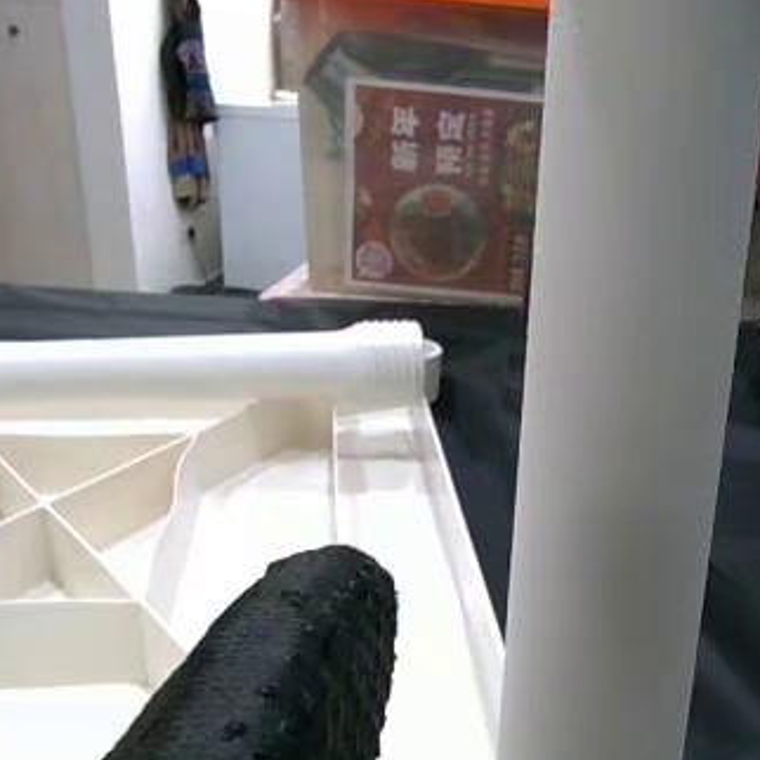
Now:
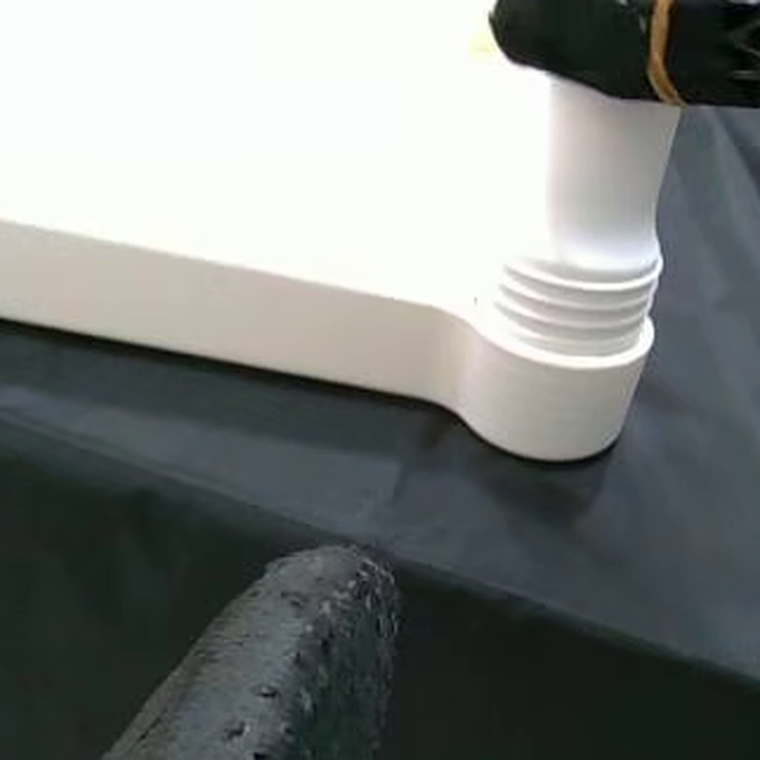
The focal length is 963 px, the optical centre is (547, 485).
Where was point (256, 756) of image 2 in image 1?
on the gripper
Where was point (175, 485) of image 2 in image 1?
out of view
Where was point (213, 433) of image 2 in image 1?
out of view
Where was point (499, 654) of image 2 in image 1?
out of view
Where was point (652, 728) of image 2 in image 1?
out of view
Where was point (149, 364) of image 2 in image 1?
out of view
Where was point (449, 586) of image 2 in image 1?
out of view
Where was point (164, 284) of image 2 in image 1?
out of view
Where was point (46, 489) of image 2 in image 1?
out of view
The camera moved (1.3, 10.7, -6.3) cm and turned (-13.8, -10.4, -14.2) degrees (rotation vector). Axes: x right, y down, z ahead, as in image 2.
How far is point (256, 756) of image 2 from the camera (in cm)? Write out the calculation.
Same point in image 1: it moves with the camera, so can't triangulate
Depth by eye ≈ 6.5 cm
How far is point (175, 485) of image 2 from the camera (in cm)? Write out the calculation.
Same point in image 1: out of view, so can't triangulate
Depth by eye ≈ 26.4 cm
